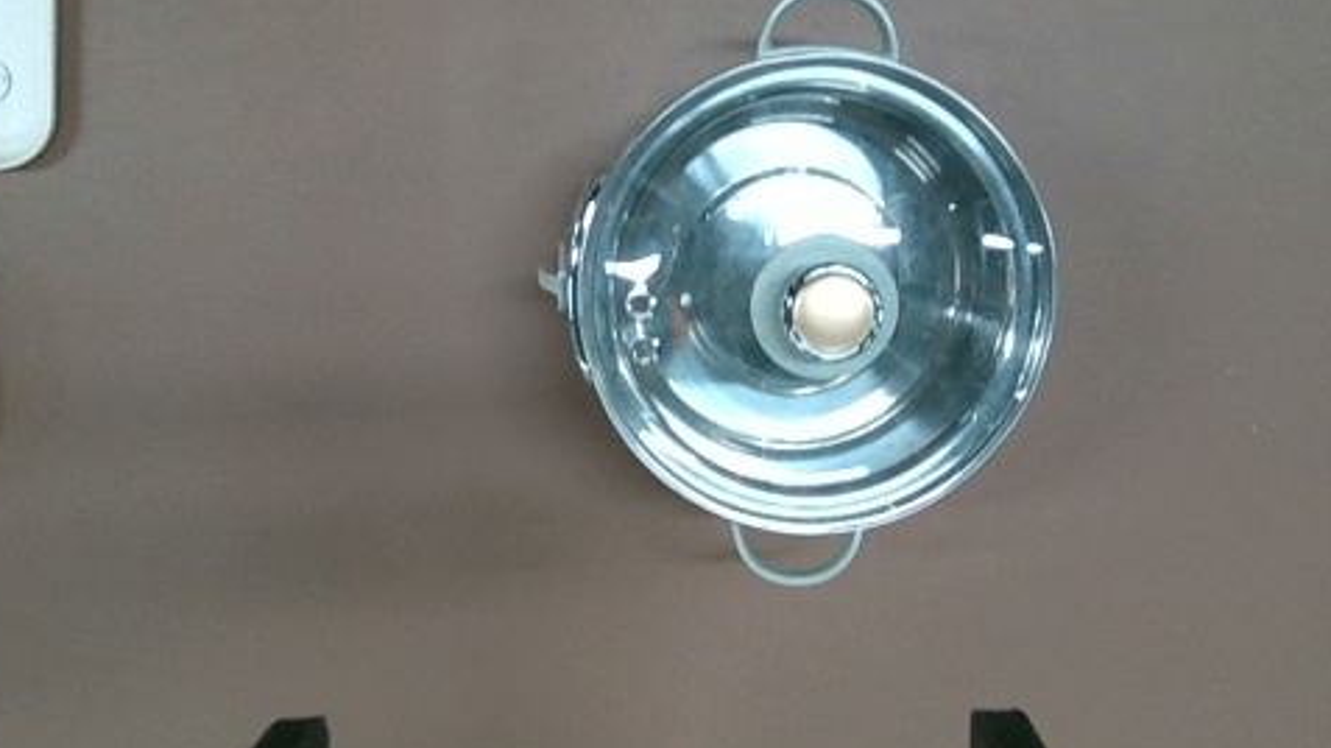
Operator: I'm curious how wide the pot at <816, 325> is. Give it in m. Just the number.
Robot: 0.246
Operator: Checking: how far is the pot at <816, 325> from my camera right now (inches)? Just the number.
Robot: 19.2
